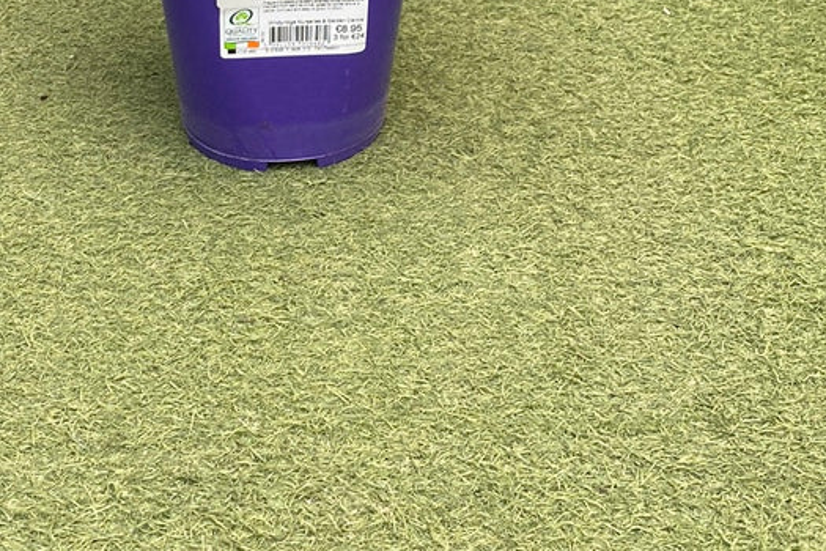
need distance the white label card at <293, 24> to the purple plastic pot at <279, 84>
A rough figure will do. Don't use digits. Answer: Four centimetres.
